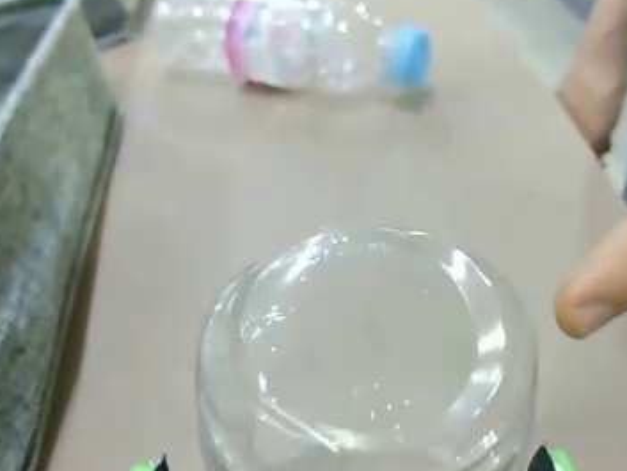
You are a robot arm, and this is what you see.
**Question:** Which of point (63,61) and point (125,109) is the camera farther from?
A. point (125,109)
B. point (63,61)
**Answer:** A. point (125,109)

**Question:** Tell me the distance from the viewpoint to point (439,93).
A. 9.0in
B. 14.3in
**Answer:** B. 14.3in

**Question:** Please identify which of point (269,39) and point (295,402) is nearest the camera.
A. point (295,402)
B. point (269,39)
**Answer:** A. point (295,402)

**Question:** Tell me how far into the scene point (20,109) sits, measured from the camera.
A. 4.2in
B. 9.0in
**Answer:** B. 9.0in

